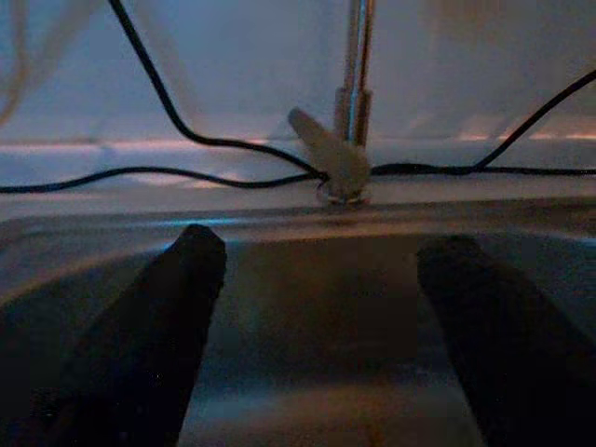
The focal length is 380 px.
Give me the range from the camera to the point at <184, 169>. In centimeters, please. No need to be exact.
Its depth is about 32cm.
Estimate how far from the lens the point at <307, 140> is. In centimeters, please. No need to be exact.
Estimated at 26cm.
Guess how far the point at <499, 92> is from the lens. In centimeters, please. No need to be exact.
Somewhere near 34cm.
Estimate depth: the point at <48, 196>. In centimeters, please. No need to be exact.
30cm from the camera.
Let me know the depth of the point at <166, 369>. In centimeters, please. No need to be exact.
Roughly 6cm.
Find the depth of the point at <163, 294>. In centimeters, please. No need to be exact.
Roughly 7cm from the viewpoint.
